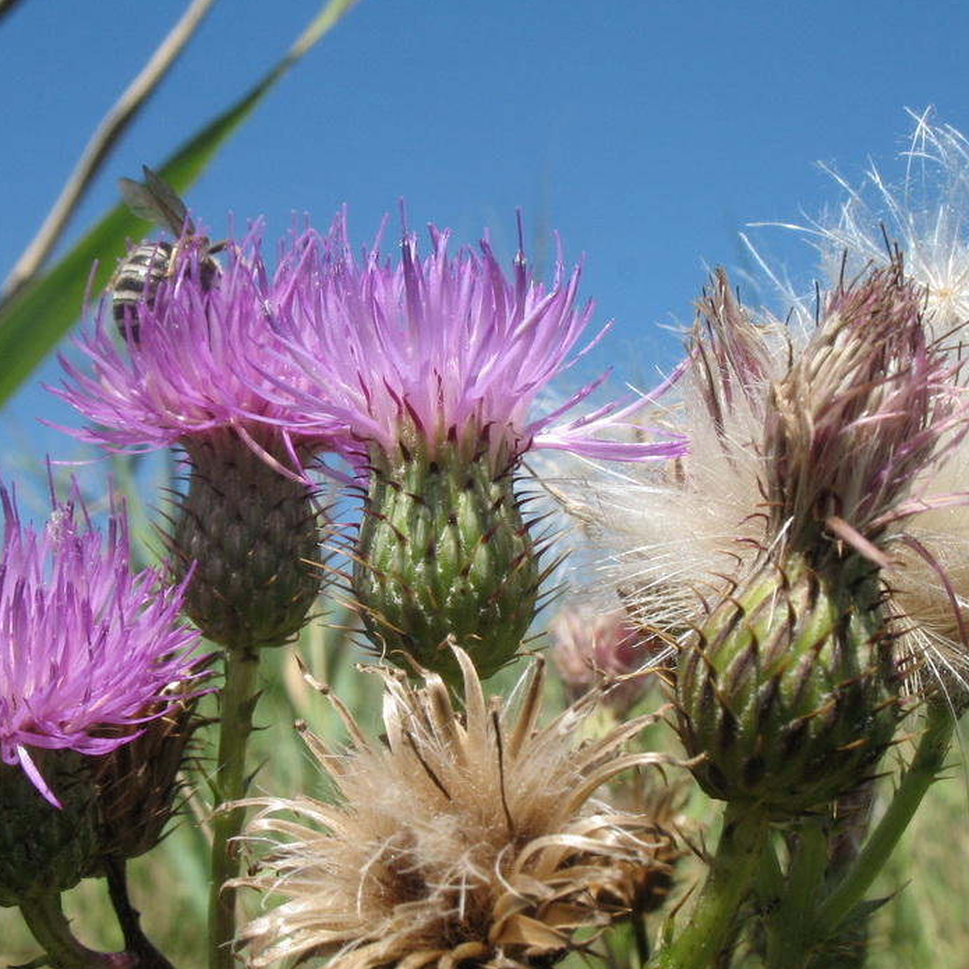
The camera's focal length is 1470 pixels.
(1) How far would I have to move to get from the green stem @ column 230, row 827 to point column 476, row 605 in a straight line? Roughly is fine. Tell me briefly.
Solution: Around 2 cm.
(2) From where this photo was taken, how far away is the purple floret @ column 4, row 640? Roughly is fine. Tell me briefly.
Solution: Around 9 cm.
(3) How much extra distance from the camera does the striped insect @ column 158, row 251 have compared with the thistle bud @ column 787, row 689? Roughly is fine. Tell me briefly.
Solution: Estimated 2 cm.
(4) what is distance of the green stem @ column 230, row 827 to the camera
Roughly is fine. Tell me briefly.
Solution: The camera is 9 cm from the green stem @ column 230, row 827.
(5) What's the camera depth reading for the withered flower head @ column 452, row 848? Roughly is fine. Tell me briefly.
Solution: It's roughly 8 cm from the lens.
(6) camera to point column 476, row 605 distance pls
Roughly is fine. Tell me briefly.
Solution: Roughly 9 cm from the viewpoint.
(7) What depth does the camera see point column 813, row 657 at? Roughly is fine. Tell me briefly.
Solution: Close to 8 cm.
